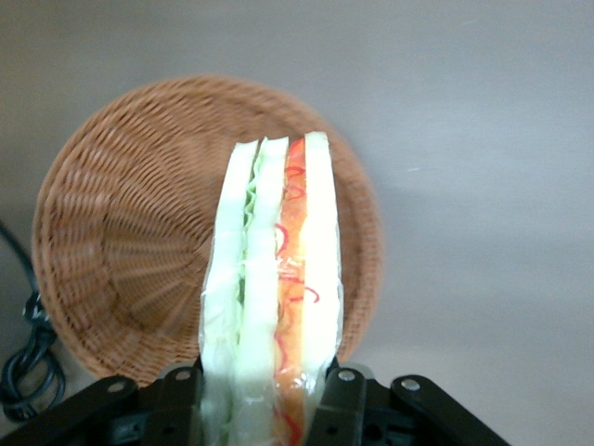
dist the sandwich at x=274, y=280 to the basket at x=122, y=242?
around 26.7 cm
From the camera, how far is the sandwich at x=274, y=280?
around 12.6 cm
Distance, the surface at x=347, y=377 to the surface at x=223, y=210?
around 8.0 cm
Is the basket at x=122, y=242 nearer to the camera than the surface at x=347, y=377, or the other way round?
the surface at x=347, y=377
